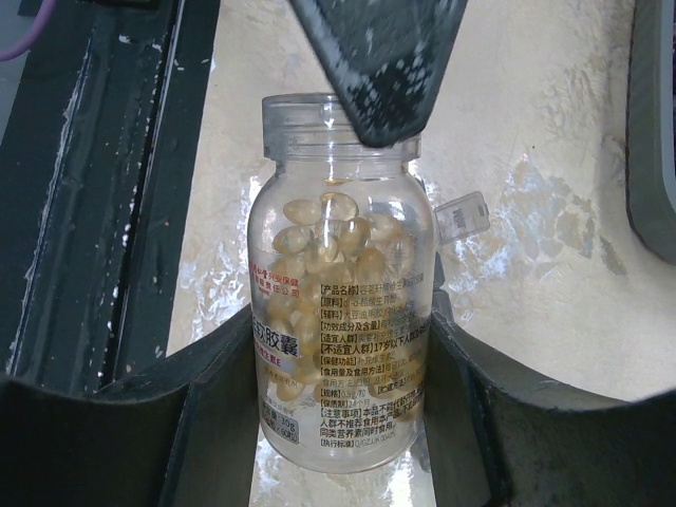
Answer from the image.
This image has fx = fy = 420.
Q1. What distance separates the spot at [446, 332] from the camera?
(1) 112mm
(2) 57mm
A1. 1

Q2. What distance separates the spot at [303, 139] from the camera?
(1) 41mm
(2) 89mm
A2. 2

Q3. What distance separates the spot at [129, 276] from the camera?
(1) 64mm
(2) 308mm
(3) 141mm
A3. 2

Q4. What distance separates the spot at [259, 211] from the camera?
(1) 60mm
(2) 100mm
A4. 2

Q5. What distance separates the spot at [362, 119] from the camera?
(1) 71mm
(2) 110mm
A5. 1

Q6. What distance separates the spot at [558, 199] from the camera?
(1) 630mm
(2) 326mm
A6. 2

